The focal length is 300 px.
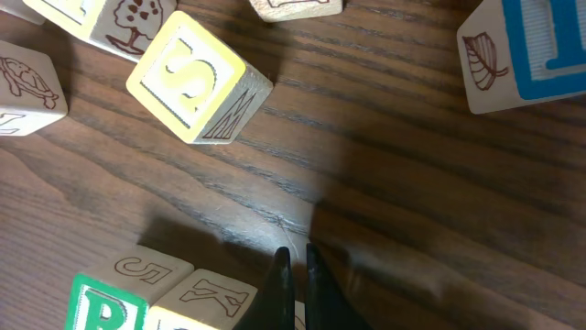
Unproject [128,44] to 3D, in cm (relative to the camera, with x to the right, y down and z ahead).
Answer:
(-6.0, -4.4, 11.0)

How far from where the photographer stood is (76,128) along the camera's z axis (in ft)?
0.437

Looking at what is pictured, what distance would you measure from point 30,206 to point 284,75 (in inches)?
5.36

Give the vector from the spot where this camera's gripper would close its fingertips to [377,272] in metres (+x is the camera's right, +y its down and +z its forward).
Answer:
(0.032, 0.005, 0.014)

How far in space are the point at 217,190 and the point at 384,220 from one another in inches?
2.58

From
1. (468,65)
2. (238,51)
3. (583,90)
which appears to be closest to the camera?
(583,90)

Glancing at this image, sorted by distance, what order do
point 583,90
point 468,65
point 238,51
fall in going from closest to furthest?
1. point 583,90
2. point 468,65
3. point 238,51

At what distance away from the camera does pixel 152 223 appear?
127mm

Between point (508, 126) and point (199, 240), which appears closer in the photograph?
point (508, 126)

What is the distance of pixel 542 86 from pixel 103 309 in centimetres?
14.3

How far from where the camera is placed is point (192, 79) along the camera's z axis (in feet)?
0.289

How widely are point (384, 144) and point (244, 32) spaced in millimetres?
68

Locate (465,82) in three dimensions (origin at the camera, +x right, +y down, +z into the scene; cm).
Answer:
(5.9, -2.7, 9.9)

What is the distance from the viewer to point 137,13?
0.346 feet

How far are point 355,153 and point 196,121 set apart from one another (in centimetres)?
5.6

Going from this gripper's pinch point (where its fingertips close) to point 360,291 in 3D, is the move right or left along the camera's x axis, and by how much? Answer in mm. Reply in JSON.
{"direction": "right", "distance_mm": 26}

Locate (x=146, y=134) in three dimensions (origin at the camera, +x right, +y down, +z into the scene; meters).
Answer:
(-0.061, -0.012, 0.126)

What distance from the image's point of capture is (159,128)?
0.409 ft

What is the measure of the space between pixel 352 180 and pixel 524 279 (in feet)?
0.217

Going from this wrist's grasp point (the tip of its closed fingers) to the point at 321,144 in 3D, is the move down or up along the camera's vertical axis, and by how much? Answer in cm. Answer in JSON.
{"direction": "up", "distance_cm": 4.2}

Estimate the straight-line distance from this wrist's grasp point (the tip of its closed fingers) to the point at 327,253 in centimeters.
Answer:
2.3

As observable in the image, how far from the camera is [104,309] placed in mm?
99

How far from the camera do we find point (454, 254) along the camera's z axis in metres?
0.103

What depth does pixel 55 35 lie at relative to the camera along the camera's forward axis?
133 mm

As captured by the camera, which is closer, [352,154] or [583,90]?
[583,90]

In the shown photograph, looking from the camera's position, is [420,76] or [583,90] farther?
[420,76]

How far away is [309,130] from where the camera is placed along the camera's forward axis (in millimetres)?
112
